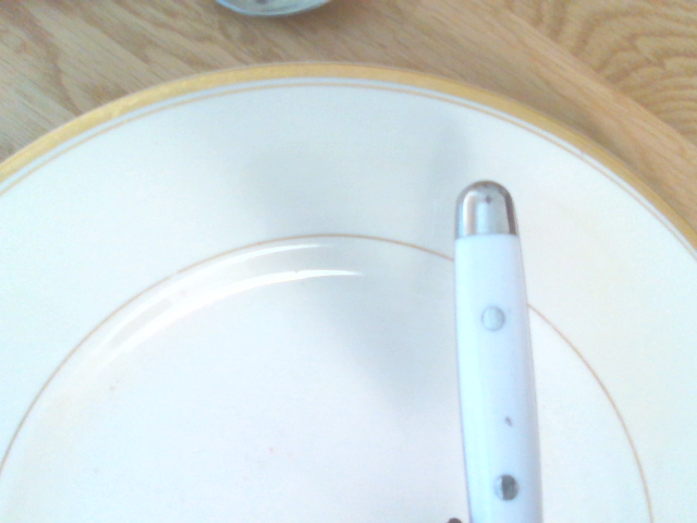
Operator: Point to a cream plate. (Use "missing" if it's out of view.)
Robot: <195, 359>
